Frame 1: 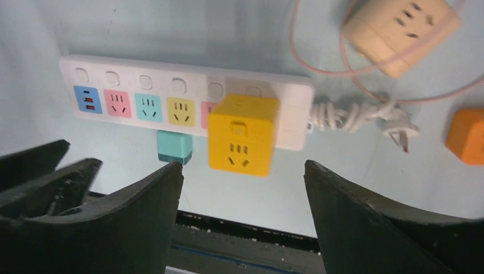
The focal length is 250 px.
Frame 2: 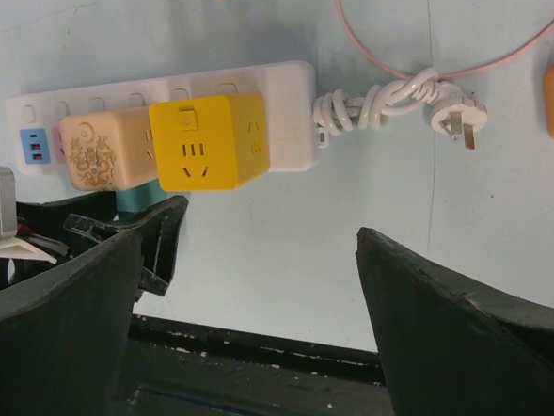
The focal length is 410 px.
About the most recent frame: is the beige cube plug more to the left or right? left
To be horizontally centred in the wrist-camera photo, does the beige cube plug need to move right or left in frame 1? left
